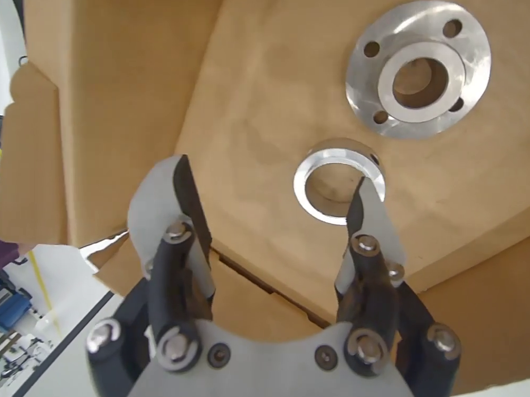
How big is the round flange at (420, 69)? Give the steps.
Real size ≈ 5.5 cm
Endpoints: (347, 69), (490, 69)
Size in the image = 490 - 347 = 143 px
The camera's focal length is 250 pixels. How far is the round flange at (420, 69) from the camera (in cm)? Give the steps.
Depth = focal length * real size / size in the image = 250 * 5.5 / 143 = 9.6 cm
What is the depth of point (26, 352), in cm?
386.9
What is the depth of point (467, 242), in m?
0.141
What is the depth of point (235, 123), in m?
0.154
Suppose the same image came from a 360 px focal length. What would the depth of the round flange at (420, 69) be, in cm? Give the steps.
Depth = focal length * real size / size in the image = 360 * 5.5 / 143 = 13.8 cm
